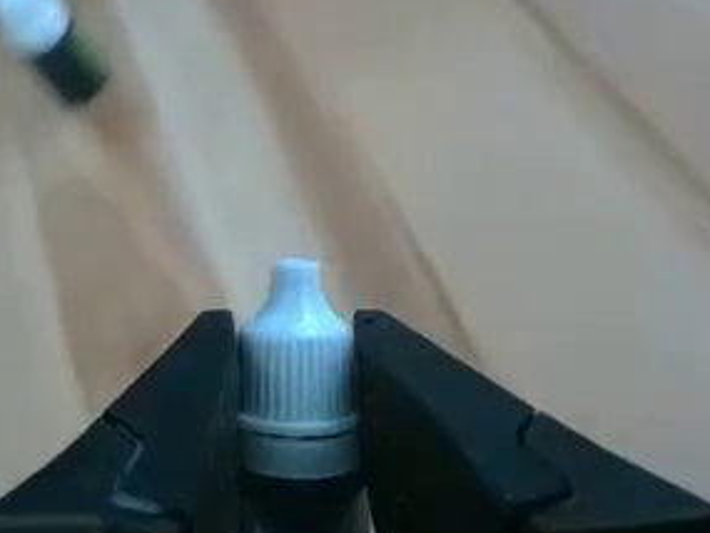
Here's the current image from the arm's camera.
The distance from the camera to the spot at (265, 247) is 195mm.
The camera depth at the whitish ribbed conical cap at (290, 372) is 94mm.
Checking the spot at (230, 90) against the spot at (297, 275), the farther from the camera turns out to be the spot at (230, 90).
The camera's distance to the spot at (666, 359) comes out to 161mm.
